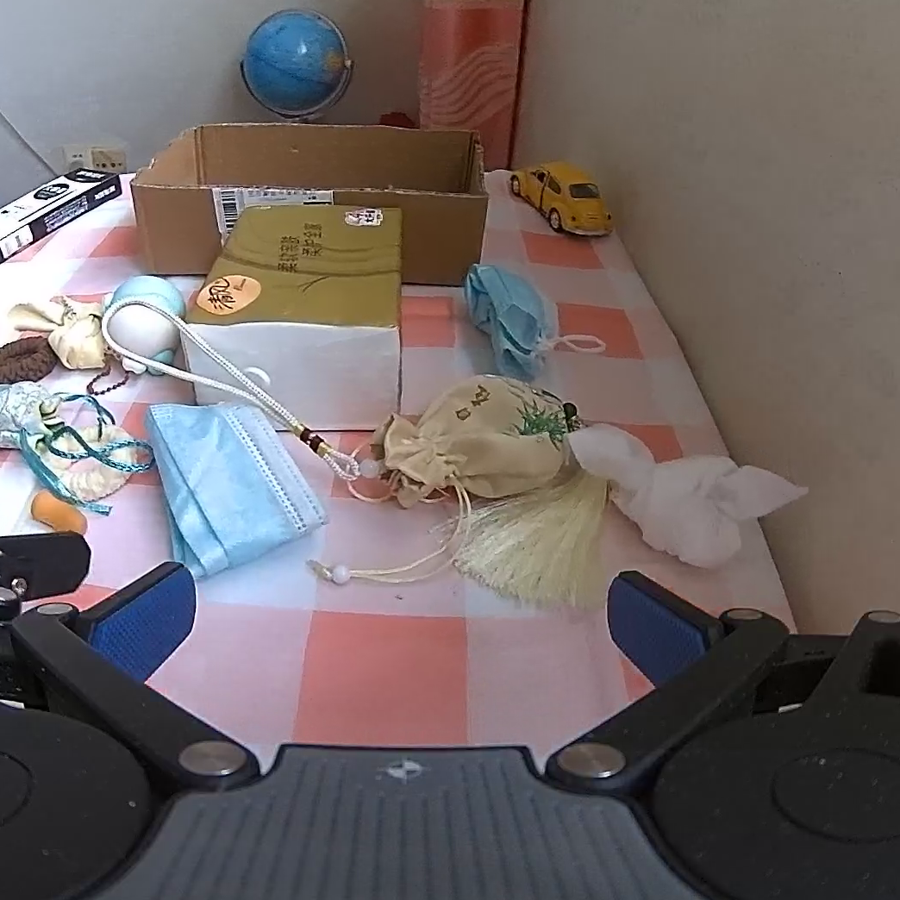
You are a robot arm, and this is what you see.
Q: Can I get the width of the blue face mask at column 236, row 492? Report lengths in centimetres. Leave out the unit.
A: 5.3
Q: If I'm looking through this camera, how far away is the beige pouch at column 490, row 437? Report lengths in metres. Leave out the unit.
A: 0.249
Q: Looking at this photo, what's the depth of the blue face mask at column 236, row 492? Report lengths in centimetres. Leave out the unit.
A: 23.5
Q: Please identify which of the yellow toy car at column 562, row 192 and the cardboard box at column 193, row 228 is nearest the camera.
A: cardboard box
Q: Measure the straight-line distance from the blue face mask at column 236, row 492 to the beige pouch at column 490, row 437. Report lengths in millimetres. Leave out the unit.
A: 100
